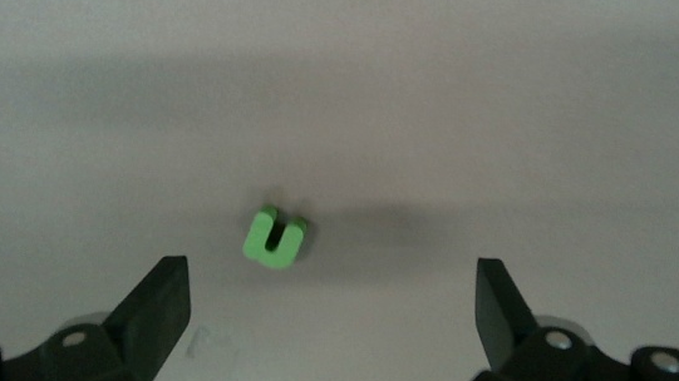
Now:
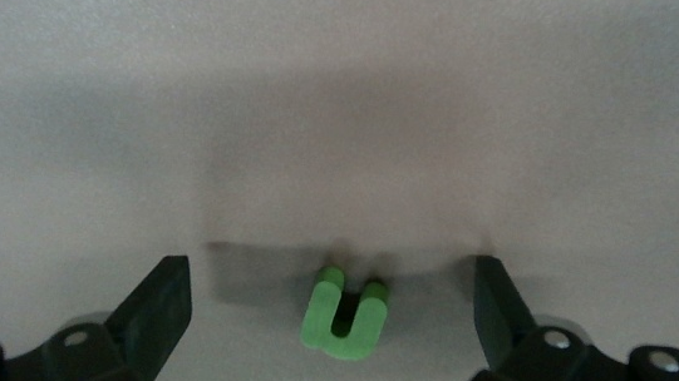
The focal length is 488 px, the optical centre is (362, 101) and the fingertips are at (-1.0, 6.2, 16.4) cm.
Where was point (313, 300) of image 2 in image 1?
[253, 226]
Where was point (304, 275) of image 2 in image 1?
[249, 208]
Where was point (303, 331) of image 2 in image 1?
[245, 247]
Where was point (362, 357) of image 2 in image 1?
[285, 266]
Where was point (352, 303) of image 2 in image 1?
[280, 229]
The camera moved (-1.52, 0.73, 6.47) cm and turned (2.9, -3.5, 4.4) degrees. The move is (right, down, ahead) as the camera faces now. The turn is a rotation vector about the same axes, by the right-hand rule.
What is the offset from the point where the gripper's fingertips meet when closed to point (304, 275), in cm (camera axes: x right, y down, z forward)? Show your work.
In image 1: (249, 208)
Lens distortion: small
With the camera's turn undone = (249, 208) rotated by (-2.9, 3.5, -4.4) degrees = (288, 240)
Parallax in y = 240 - 275 = -35 px
Pixels from centre = 240 - 101 = 139 px
Depth = (focal length × move down - pixels from centre × move ahead) / parallax = (488 × 0.73 - 139 × 6.47) / (-35) = (356.24 - 899.33) / (-35) = -543.09 / (-35) = 15.5 cm
Right of the camera = (x - centre x) × depth / focal length = (304 - 362) × 15.5 / 488 = -1.8 cm
Down from the camera = (y - centre y) × depth / focal length = (275 - 101) × 15.5 / 488 = 5.5 cm
From the fingertips = (right, down, depth) - fingertips = (-1.8, 5.5, 15.5) - (-1.0, 6.2, 16.4) = (-0.8, -0.7, -0.9) cm
Between the fingers? yes
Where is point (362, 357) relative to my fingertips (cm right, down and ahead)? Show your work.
In image 1: (285, 266)
Lens distortion: small
With the camera's turn undone = (285, 266) rotated by (-2.9, 3.5, -4.4) degrees = (328, 297)
Parallax in y = 297 - 357 = -60 px
Pixels from centre = 297 - 101 = 196 px
Depth = (focal length × move down - pixels from centre × move ahead) / parallax = (488 × 0.73 - 196 × 6.47) / (-60) = (356.24 - 1268.12) / (-60) = -911.88 / (-60) = 15.2 cm
Right of the camera = (x - centre x) × depth / focal length = (362 - 362) × 15.2 / 488 = 0.0 cm
Down from the camera = (y - centre y) × depth / focal length = (357 - 101) × 15.2 / 488 = 8.0 cm
From the fingertips = (right, down, depth) - fingertips = (0.0, 8.0, 15.2) - (-1.0, 6.2, 16.4) = (1.0, 1.8, -1.2) cm
Between the fingers? maybe
